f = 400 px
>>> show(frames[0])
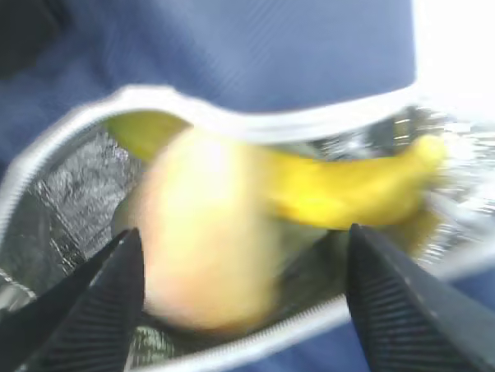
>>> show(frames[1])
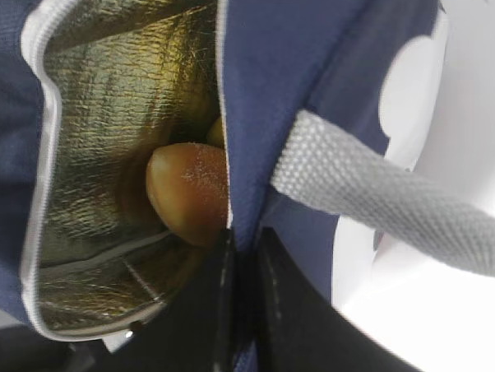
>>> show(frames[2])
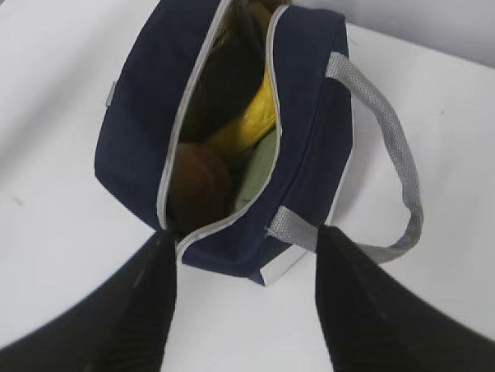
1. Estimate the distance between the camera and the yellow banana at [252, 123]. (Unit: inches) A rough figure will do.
17
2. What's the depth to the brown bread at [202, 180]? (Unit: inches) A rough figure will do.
16
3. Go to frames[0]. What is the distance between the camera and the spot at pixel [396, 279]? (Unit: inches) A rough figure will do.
4
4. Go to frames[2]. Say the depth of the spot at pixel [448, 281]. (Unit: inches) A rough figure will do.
16
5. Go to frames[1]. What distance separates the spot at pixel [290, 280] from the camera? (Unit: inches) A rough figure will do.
3
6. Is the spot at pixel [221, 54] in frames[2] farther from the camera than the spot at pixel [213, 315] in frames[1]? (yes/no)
yes
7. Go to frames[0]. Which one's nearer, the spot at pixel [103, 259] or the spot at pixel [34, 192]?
spot at pixel [103, 259]
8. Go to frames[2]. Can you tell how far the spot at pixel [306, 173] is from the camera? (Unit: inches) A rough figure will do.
11
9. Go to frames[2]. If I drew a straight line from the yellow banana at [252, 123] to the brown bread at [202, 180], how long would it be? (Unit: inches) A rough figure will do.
3
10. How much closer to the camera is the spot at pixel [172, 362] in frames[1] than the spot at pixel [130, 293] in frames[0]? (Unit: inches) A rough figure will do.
2
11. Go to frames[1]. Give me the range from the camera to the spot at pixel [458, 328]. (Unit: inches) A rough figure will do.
11
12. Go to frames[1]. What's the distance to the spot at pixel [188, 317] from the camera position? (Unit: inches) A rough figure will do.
3
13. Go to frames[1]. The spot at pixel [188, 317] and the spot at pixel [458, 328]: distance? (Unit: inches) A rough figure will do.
11
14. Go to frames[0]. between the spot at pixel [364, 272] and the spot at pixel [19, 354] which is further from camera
spot at pixel [364, 272]
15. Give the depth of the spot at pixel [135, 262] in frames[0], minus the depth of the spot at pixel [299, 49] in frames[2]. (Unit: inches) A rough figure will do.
-7
